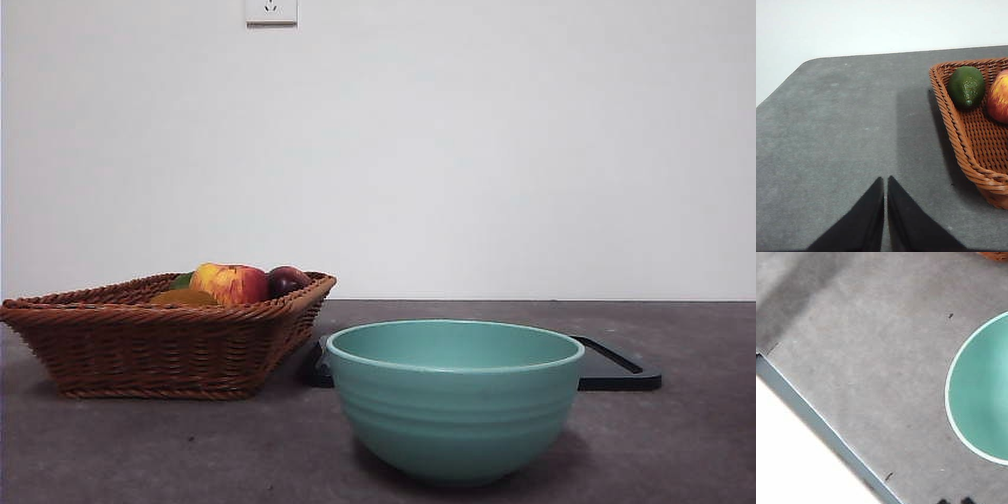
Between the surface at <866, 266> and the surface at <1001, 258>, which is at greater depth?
surface at <866, 266>
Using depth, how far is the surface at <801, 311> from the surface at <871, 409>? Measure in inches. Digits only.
6.7
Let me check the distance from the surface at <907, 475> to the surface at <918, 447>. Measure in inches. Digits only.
1.0
